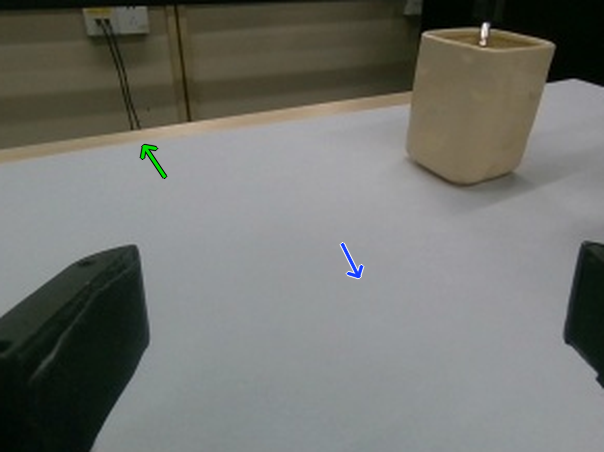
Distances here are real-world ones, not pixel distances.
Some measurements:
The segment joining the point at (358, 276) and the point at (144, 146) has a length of 258 millimeters.
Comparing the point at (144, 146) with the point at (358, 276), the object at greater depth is the point at (144, 146).
